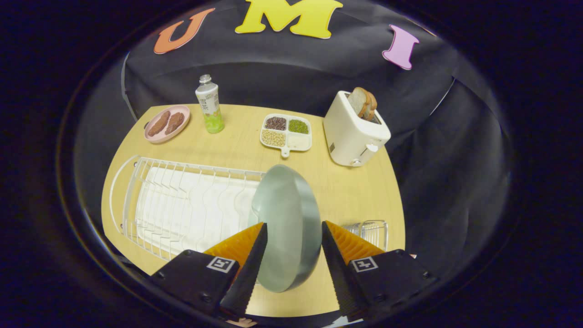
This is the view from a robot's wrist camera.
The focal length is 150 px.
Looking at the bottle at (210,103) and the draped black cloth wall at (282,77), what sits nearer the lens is the bottle.
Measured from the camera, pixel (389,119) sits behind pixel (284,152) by 22 cm.
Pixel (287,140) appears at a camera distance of 44 cm.
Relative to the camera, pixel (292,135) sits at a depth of 46 cm.
